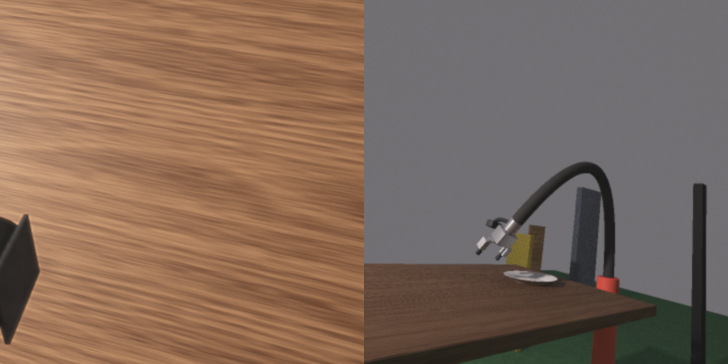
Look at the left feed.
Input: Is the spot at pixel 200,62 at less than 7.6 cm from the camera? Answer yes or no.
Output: no
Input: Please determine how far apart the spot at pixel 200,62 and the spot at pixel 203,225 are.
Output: 5.6 cm
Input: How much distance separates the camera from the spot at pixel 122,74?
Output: 17.8 cm
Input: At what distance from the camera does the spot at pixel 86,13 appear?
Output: 18.3 cm
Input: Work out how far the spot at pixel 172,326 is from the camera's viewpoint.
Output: 16.8 cm
